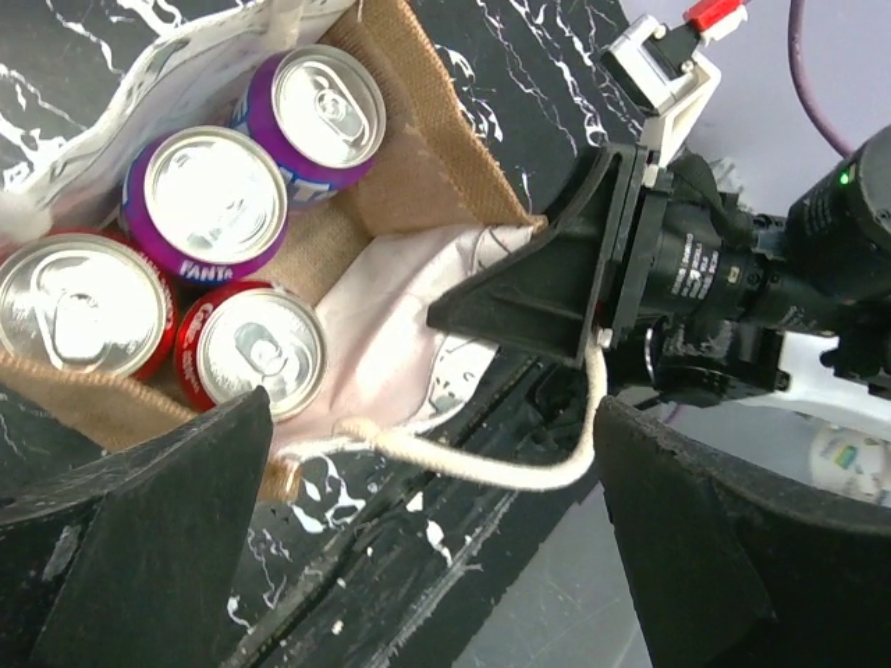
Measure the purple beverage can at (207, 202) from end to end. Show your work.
True span: about 6.2 cm
Edge pixels: (152, 259), (262, 148)
Span in pixels = sqrt((262 - 152)^2 + (259 - 148)^2) = 156 px
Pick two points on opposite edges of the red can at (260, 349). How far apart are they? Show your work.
True span: about 5.9 cm
Edge pixels: (177, 337), (326, 360)
Span in pixels = sqrt((326 - 177)^2 + (360 - 337)^2) = 151 px
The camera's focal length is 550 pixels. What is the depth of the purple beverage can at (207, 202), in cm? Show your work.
Depth = focal length * true span / span in pixels = 550 * 6.2 / 156 = 21.9 cm
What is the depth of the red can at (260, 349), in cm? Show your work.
Depth = focal length * true span / span in pixels = 550 * 5.9 / 151 = 21.5 cm
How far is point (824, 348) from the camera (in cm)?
36.7
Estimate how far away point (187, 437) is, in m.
0.108
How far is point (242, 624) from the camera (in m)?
0.324
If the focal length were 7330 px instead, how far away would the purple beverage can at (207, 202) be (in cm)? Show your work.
Depth = focal length * true span / span in pixels = 7330 * 6.2 / 156 = 291.3 cm
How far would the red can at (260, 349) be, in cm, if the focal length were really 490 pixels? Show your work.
Depth = focal length * true span / span in pixels = 490 * 5.9 / 151 = 19.1 cm
